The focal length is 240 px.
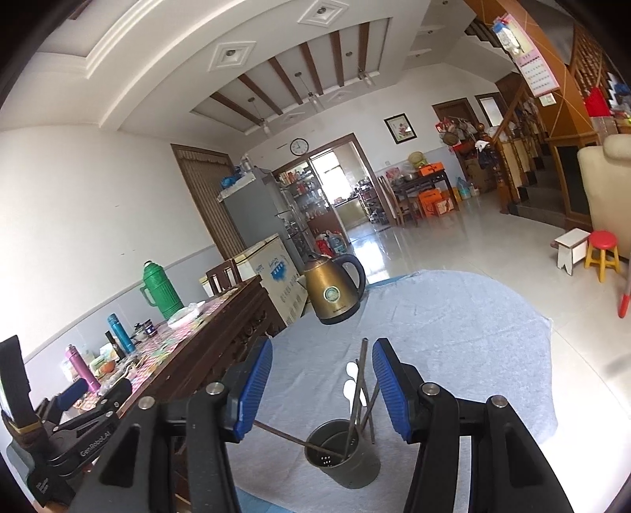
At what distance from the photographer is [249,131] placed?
3.453 m

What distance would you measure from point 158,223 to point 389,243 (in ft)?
9.837

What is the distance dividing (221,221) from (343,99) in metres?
3.181

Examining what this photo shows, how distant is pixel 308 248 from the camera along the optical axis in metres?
3.634

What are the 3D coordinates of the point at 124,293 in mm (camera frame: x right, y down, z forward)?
(-1315, 107, 1235)

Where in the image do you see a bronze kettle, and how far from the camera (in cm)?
[333,291], 75.6 cm

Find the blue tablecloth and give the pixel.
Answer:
[453,342]

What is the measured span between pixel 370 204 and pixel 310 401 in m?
4.634

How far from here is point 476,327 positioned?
43.6 cm

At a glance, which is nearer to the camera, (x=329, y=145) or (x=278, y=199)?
(x=278, y=199)

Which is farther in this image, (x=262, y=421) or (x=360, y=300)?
(x=360, y=300)

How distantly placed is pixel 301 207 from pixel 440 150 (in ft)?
9.843

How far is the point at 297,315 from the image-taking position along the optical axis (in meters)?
2.373

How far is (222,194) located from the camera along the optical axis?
289.9 centimetres

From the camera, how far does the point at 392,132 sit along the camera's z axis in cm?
383.3

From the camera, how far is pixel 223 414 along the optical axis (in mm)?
67

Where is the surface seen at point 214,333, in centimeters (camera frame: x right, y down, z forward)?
(-34.8, 18.4, 73.3)

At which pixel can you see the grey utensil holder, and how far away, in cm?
(342, 457), 25.0 cm

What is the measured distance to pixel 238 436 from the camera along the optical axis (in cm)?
6.3

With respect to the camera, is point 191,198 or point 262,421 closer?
point 262,421
